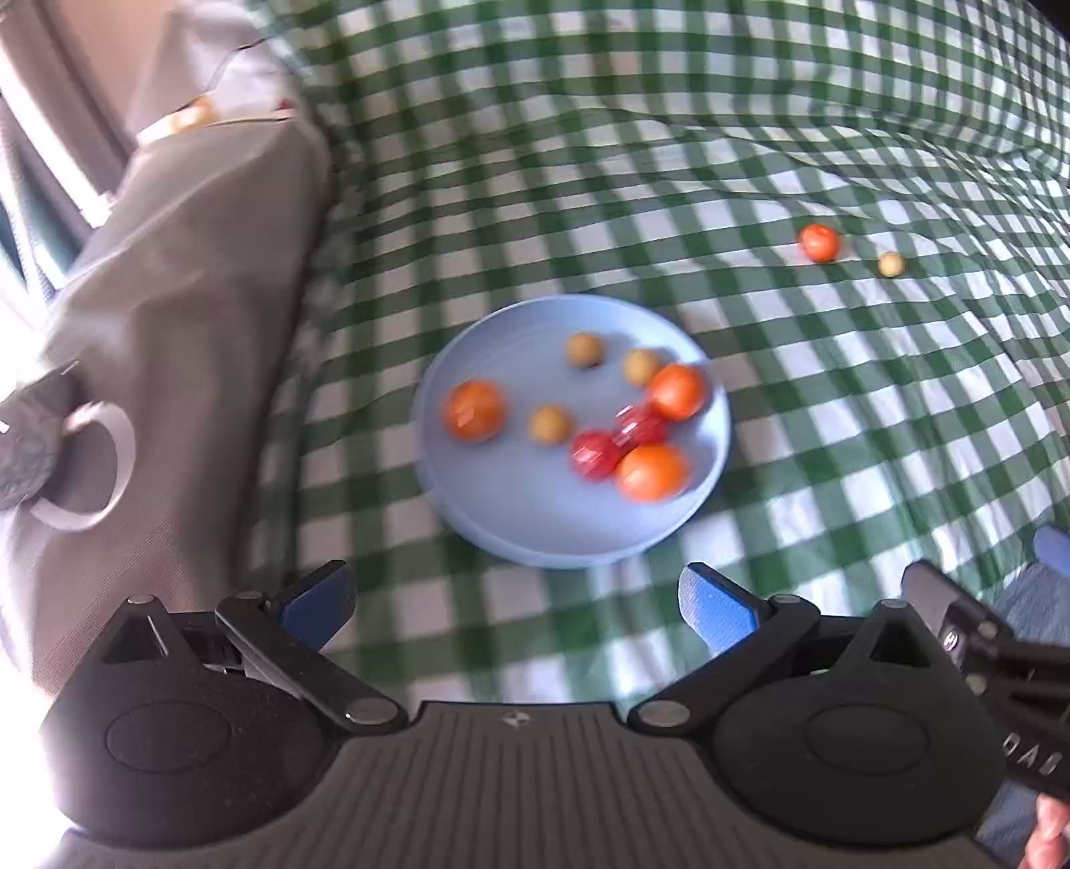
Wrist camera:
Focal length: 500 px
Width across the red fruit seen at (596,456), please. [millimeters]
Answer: 30 mm
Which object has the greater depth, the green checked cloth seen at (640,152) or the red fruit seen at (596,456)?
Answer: The green checked cloth
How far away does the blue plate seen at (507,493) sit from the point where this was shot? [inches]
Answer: 12.0 in
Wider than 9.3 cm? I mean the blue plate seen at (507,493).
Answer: Yes
